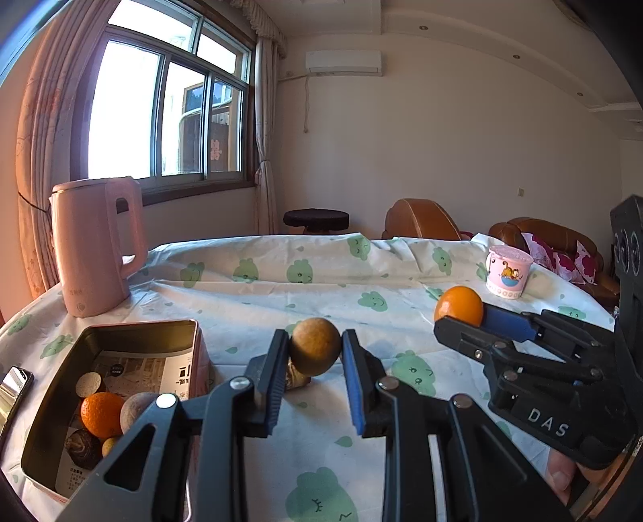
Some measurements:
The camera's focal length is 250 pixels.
Operator: Locate a brown round fruit and estimate the distance from the camera (centimetres).
Robot: (x=316, y=351), 10.7 cm
Operator: Which one is deeper in the image, the surface at (x=242, y=177) or the surface at (x=293, y=461)?
Robot: surface at (x=242, y=177)
